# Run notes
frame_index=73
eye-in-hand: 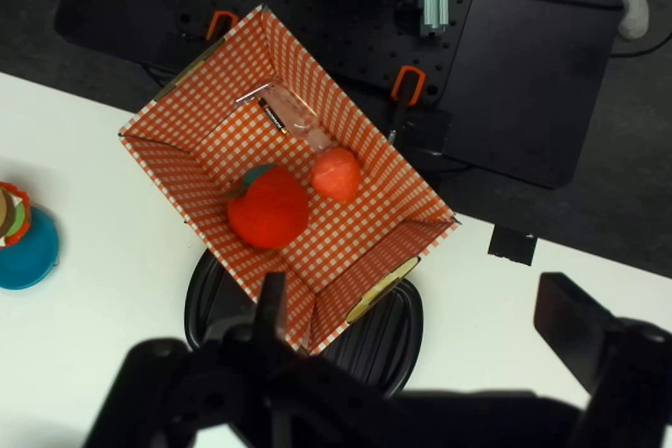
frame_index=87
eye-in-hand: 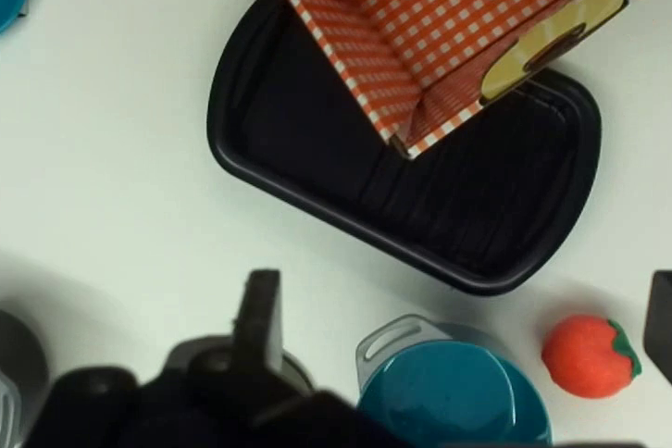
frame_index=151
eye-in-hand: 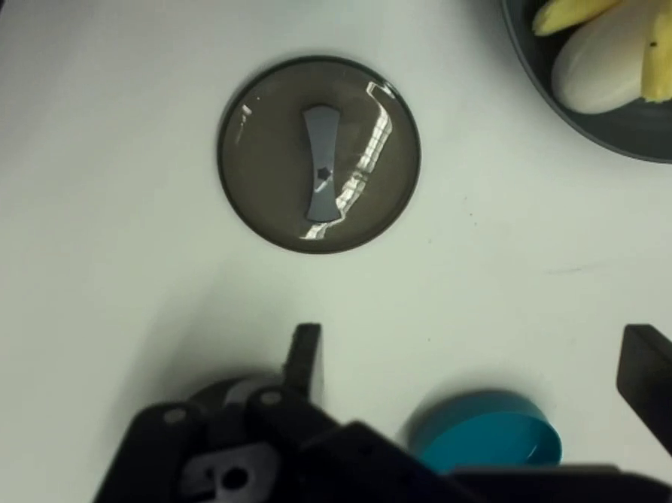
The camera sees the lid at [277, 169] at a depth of 31 cm.
